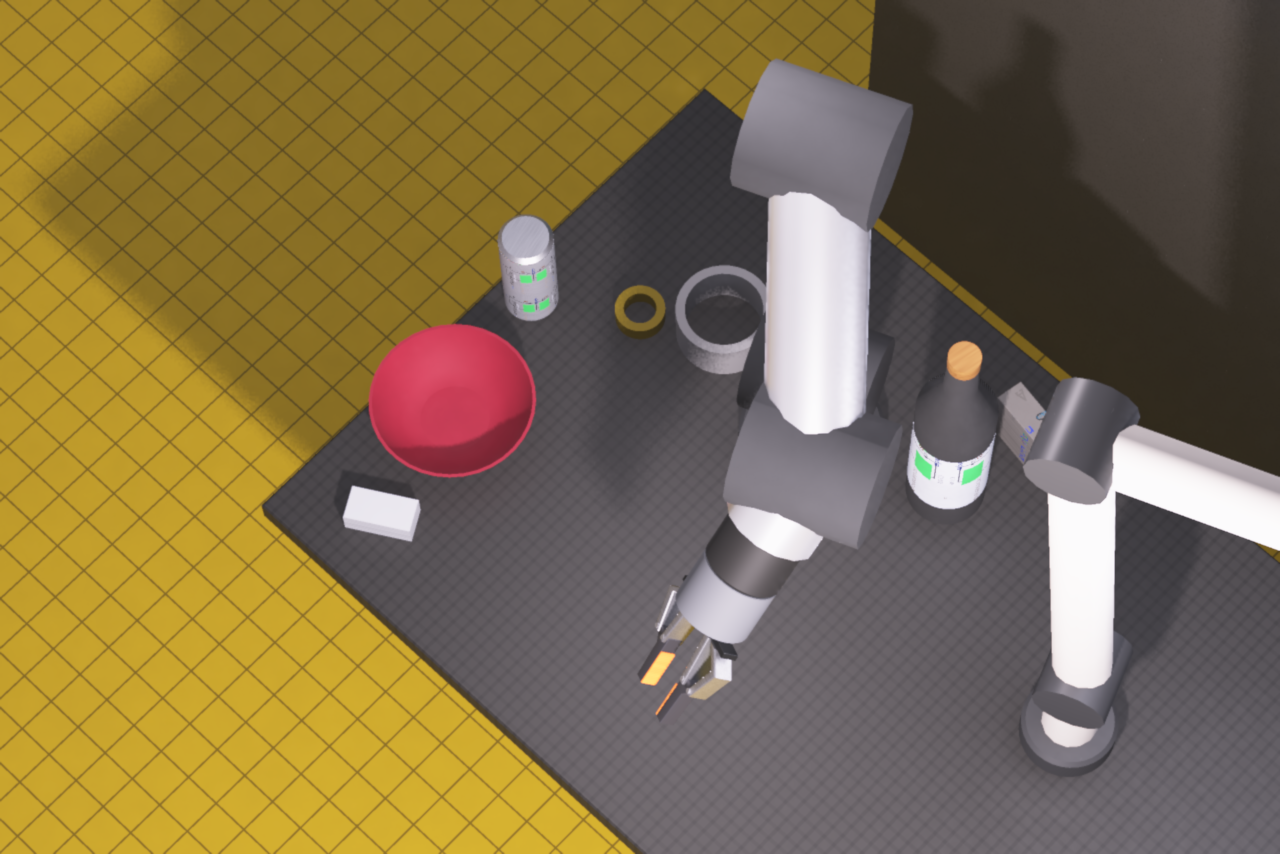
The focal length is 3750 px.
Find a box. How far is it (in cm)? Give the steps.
Location: (381, 513)
Opposite edges: (346, 505), (416, 521)
Span in pixels = √((416 − 346)² + (521 − 505)²) = 72 px
True span ≈ 6.9 cm
Depth = focal length × true span ÷ span in pixels = 3750 × 6.9 ÷ 72 = 359.4 cm
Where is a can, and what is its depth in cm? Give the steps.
Location: (528, 267)
Opposite edges: (501, 269), (555, 265)
Span in pixels = √((555 − 501)² + (269 − 265)²) = 54 px
True span ≈ 5.1 cm
Depth = focal length × true span ÷ span in pixels = 3750 × 5.1 ÷ 54 = 354.2 cm
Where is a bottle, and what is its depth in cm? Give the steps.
Location: (952, 440)
Opposite edges: (913, 426), (993, 439)
Span in pixels = √((993 − 913)² + (439 − 426)²) = 81 px
True span ≈ 7.4 cm
Depth = focal length × true span ÷ span in pixels = 3750 × 7.4 ÷ 81 = 342.6 cm
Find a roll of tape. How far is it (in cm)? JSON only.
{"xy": [704, 290], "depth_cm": 364.7}
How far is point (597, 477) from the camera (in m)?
3.59
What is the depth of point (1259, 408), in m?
4.04
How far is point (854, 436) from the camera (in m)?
3.00
